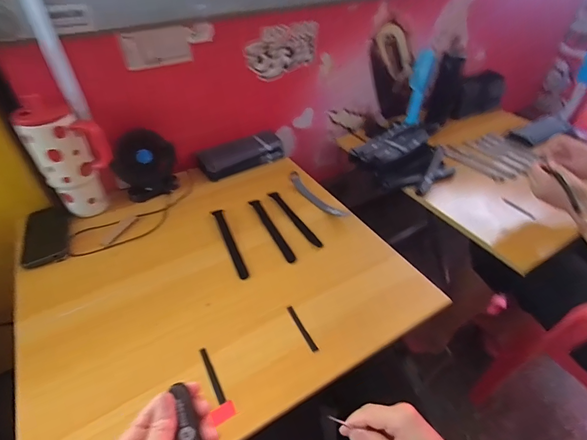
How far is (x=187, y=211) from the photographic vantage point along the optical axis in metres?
0.714

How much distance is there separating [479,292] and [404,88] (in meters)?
0.675

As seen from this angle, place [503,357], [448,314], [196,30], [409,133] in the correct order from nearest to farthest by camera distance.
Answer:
1. [196,30]
2. [409,133]
3. [503,357]
4. [448,314]

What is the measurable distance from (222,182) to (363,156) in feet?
1.195

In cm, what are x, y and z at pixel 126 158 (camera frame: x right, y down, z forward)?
(-34.7, -12.9, 70.5)

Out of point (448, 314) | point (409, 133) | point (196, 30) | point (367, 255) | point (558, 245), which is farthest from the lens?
point (448, 314)

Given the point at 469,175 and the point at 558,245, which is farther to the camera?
the point at 469,175

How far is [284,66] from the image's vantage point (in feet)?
2.679

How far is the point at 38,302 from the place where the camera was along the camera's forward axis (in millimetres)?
551

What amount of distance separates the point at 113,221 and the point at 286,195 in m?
0.359

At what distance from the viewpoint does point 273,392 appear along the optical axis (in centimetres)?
48.8

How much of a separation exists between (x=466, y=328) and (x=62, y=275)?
1.000 metres

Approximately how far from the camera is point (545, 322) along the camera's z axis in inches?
36.67

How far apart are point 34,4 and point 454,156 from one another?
959 millimetres

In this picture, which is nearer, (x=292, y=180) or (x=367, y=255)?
(x=367, y=255)

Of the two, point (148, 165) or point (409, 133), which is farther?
point (409, 133)

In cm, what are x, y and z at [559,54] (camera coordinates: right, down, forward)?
(115.9, -72.3, 146.2)

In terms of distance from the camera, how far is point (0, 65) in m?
0.590

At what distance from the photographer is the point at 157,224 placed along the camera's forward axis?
69.1cm

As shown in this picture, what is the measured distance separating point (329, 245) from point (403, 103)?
0.638m

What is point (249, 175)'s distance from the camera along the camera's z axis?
2.586 ft

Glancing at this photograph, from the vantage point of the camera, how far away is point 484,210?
904 mm

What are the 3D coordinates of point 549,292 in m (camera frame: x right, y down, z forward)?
(0.664, 0.189, 0.871)
